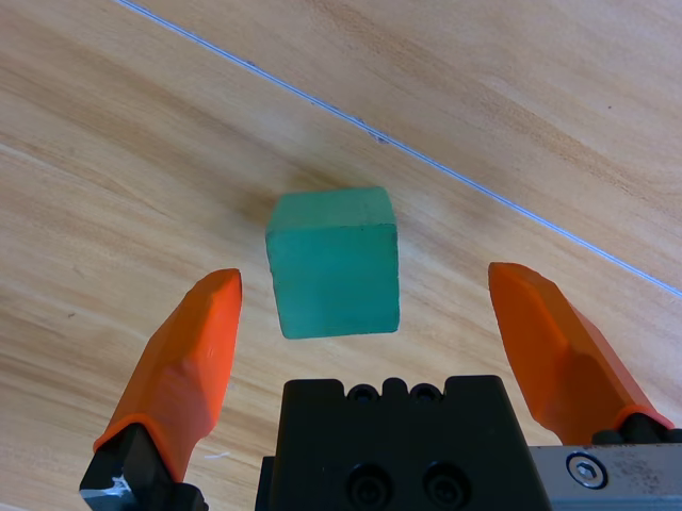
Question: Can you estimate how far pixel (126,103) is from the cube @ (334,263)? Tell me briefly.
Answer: Around 9.6 centimetres, point to point.

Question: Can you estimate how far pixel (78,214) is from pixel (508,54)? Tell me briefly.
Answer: Around 17.3 centimetres, point to point.

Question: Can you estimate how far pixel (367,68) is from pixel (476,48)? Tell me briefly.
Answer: Around 3.8 centimetres, point to point.

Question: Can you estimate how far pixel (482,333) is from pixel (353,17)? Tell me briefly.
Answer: Around 14.1 centimetres, point to point.

